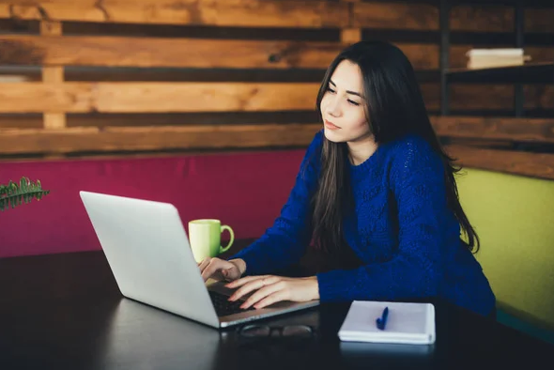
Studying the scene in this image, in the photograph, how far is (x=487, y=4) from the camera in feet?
10.9

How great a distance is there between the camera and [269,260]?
158cm

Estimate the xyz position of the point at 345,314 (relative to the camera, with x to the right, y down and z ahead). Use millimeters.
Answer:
(116, 219, 1164)

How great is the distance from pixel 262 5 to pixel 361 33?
0.51 metres

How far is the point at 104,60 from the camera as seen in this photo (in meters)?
2.63

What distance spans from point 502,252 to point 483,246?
12cm

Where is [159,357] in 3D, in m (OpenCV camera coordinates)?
(-0.17, 0.24, 0.97)

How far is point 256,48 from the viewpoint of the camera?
9.29 feet

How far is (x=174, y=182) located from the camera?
7.67 feet

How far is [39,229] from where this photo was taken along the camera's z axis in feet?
7.08

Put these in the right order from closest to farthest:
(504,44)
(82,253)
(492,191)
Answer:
1. (82,253)
2. (492,191)
3. (504,44)

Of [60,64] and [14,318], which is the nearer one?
[14,318]

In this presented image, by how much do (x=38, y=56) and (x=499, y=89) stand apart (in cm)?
216

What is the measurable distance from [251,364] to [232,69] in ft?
7.40

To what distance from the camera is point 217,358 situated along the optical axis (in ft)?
3.15

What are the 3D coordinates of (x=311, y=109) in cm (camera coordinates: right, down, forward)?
(15, -33, 297)

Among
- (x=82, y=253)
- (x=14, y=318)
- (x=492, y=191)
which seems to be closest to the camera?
(x=14, y=318)

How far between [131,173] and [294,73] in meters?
1.17

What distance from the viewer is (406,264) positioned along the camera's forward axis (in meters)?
1.37

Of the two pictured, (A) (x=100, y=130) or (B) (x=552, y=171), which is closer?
(B) (x=552, y=171)

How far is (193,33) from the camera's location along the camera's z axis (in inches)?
120

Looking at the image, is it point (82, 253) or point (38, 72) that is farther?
point (38, 72)

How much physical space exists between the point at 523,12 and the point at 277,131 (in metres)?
1.44
